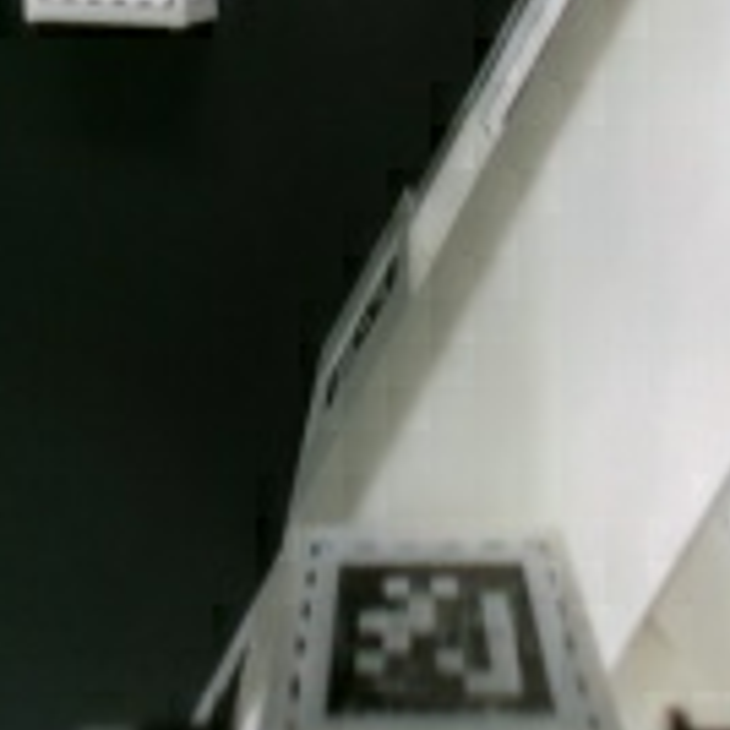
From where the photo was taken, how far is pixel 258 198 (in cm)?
20.0

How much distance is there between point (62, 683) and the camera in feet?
0.719

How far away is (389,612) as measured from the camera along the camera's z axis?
0.076 meters

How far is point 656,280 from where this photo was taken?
3.84 inches

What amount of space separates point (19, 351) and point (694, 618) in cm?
16.0

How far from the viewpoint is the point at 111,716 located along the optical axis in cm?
22.0

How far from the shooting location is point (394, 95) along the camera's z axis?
0.195 meters

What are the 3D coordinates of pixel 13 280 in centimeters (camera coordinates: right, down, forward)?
(-8.2, -1.1, 20.5)

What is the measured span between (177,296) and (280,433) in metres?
0.030

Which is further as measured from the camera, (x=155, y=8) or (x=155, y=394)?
(x=155, y=394)

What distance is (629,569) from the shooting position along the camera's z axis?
102 mm

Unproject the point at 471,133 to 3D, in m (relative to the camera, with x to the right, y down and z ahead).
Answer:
(0.021, -0.026, 0.168)

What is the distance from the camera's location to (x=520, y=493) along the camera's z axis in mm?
102

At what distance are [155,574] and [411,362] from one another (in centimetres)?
12.0

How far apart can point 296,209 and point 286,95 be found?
15 millimetres

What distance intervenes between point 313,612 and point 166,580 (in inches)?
5.75

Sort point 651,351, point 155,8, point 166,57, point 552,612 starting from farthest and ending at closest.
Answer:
1. point 166,57
2. point 155,8
3. point 651,351
4. point 552,612

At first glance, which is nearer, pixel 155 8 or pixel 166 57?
pixel 155 8

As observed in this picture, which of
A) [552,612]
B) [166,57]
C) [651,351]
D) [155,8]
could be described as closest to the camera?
[552,612]

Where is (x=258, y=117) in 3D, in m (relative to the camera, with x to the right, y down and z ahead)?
(-0.024, -0.032, 0.197)

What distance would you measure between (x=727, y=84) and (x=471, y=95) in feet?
0.315

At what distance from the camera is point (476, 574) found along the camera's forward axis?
0.266ft

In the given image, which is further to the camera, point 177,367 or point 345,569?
point 177,367
